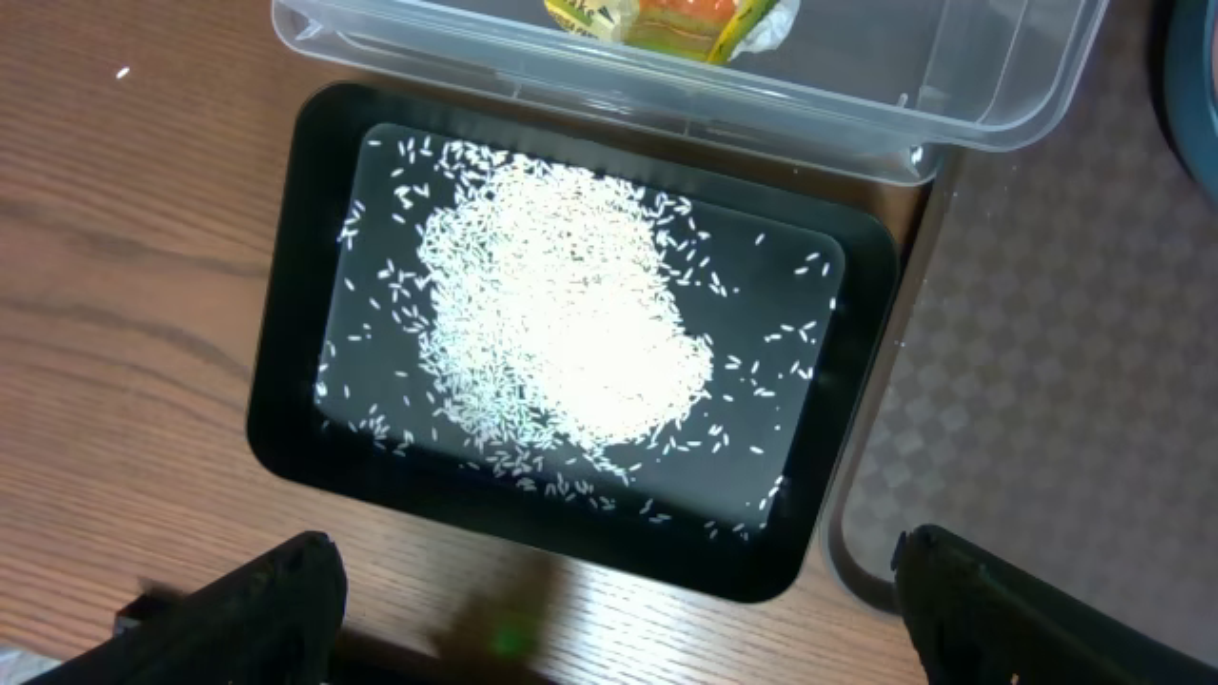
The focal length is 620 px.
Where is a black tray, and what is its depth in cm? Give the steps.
Pixel: (737, 567)
Opposite edges: (275, 264), (852, 419)
Span in pixels = √((852 − 275)² + (419 − 264)²) = 597 px
Physical span ≈ 28.3 cm
Depth = focal length × physical span ÷ span in pixels = 620 × 28.3 ÷ 597 = 29.4 cm
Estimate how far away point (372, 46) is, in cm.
29.9
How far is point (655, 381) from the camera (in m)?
0.313
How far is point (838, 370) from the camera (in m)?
0.301
